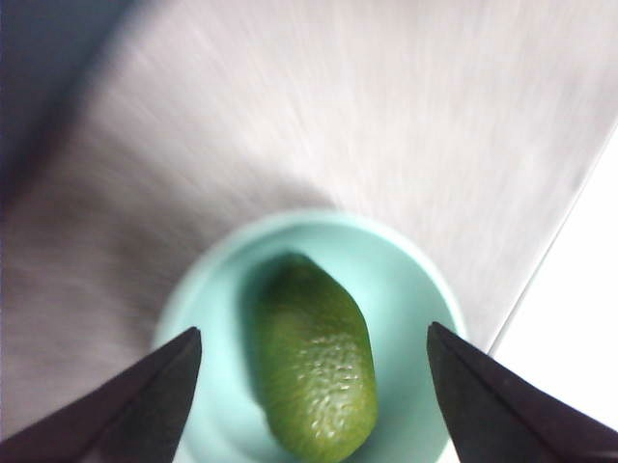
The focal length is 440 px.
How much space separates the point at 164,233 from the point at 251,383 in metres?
0.085

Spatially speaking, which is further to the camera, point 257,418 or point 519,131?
point 519,131

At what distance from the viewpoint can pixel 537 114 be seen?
0.268 m

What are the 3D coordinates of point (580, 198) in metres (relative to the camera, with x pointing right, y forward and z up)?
(0.162, 0.271, 0.021)

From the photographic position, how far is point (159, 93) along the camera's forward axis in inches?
8.67

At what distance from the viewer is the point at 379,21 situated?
0.250 meters

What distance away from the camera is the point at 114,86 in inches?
8.48

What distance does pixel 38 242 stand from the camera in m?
0.202

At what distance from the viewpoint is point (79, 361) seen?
0.202 metres

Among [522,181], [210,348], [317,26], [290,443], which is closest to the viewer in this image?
[290,443]

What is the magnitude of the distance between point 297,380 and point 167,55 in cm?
17.0

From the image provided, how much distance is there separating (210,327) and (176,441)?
0.316 ft

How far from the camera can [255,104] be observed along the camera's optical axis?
23.1cm

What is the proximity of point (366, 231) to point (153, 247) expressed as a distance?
0.106m

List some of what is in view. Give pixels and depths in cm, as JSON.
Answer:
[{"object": "bowl", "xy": [406, 289], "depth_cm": 19.8}]

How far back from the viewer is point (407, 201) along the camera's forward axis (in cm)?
24.5

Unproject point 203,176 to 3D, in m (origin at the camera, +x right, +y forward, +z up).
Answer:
(-0.057, 0.222, 0.028)

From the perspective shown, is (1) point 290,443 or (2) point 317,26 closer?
(1) point 290,443
